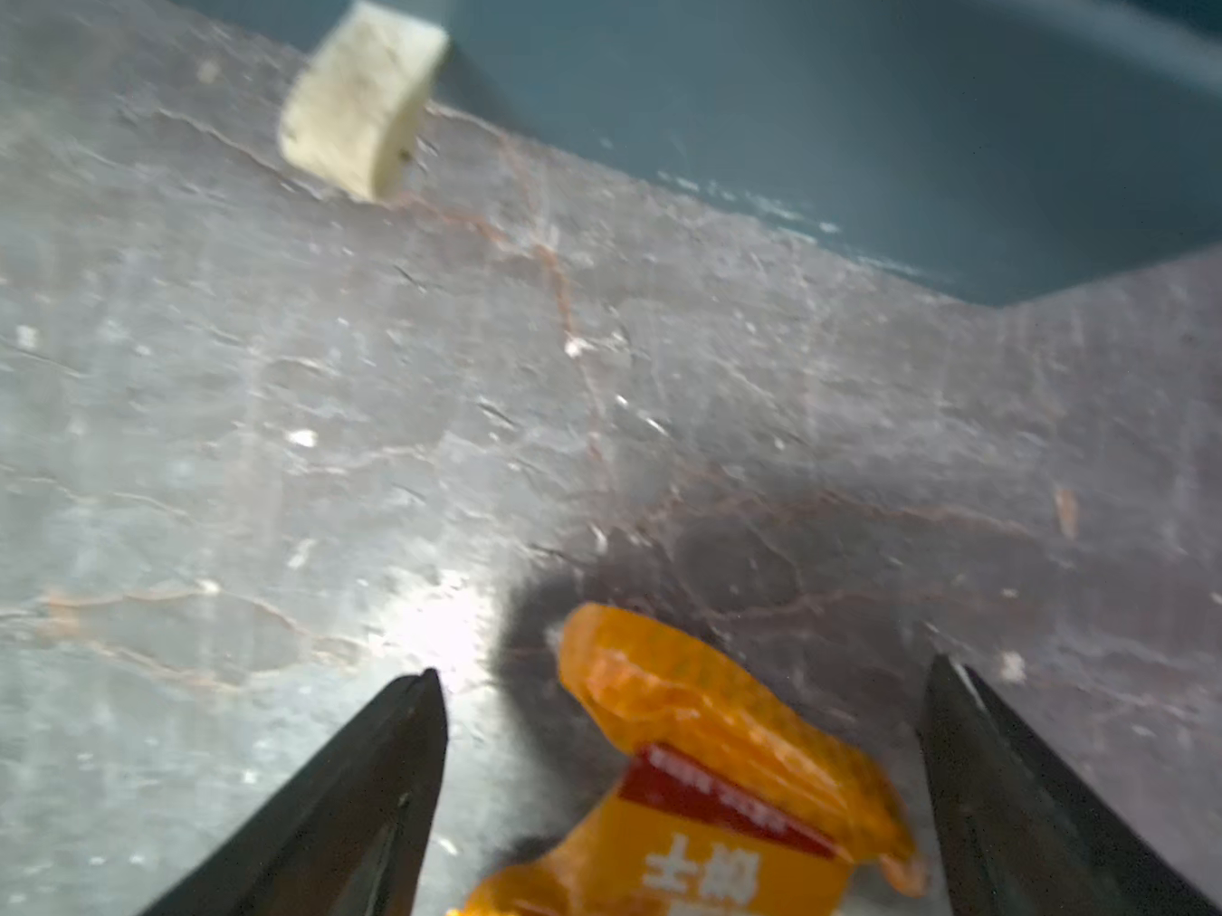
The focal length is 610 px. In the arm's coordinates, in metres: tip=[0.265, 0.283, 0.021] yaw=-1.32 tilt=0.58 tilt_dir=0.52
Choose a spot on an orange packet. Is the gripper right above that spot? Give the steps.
Orange packet: at (738, 823)
Going straight down, the gripper lands at: (677, 725)
Error right in the picture ≈ 0.009 m
Error up in the picture ≈ -0.012 m
Picture right, in the arm's axes = (cos(yaw), sin(yaw)) = (cos(-1.32), sin(-1.32)) = (0.248, -0.969)
Picture up, in the arm's axes = (-sin(yaw), cos(yaw)) = (0.969, 0.248)
Move = error right * picture right + error up * picture up = 0.009 * (0.248, -0.969) + (-0.012) * (0.969, 0.248) = (-0.009, -0.012) m
Goal = tip + move = (0.265, 0.283) + (-0.009, -0.012) = (0.256, 0.271) m
Distance to move = sqrt((-0.009)^2 + (-0.012)^2) = 0.015 m
Lined up (within 0.02 m)? 0.015 < 0.02, so yes
